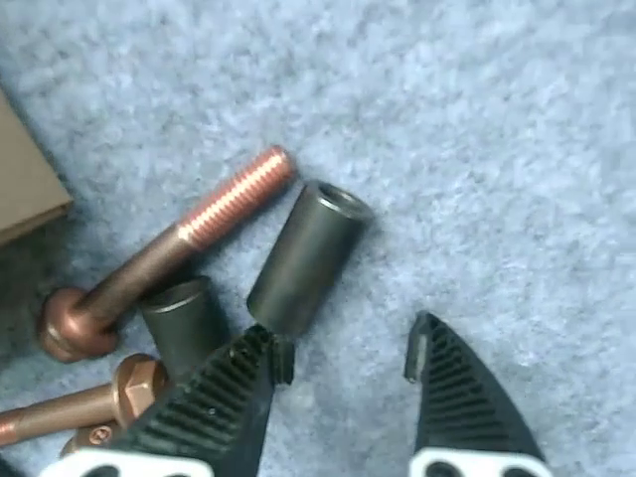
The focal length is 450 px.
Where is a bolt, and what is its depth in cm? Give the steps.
Pixel: (78, 318)
Opposite edges: (43, 348), (282, 187)
Size in the image = √((282 - 43)² + (348 - 187)²) = 288 px
Physical size ≈ 6.8 cm
Depth = focal length · physical size / size in the image = 450 · 6.8 / 288 = 10.6 cm
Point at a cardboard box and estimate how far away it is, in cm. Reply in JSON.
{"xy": [34, 198], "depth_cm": 9.3}
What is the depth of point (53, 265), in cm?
11.5
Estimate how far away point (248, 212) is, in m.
0.104
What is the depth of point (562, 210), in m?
0.107
